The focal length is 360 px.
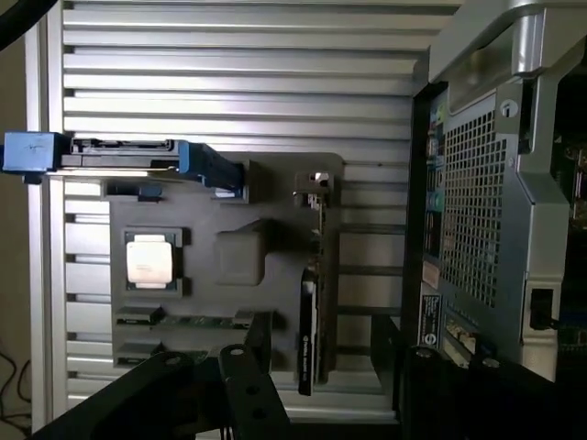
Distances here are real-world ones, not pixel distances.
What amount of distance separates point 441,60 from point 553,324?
18.0 cm

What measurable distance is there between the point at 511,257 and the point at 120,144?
0.207 m

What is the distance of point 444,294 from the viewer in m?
0.267

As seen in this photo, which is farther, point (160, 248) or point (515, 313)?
point (160, 248)

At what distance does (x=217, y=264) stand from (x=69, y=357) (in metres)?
0.273

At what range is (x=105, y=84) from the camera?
34.3cm

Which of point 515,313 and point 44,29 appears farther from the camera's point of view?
point 44,29

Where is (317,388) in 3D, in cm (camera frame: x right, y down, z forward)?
(2.4, 16.1, 35.1)

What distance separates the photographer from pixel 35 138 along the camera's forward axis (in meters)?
0.181

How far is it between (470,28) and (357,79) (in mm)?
137

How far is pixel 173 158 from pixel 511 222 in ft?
0.570

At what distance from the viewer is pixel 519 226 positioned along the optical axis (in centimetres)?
17.3

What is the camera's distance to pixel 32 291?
357 millimetres

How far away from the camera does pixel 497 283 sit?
0.192 m

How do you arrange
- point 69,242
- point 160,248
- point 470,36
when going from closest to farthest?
point 470,36
point 160,248
point 69,242

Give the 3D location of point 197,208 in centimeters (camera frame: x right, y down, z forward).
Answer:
(-8.9, -1.5, 33.8)

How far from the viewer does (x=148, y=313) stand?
1.060ft

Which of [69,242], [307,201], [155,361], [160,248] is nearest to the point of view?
[155,361]

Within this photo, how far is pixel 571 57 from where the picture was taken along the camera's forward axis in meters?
0.171

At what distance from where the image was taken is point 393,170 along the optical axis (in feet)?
1.097

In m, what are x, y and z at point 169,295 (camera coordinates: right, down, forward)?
(-0.115, 0.066, 0.334)

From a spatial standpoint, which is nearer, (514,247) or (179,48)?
(514,247)

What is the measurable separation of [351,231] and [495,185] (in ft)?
0.513
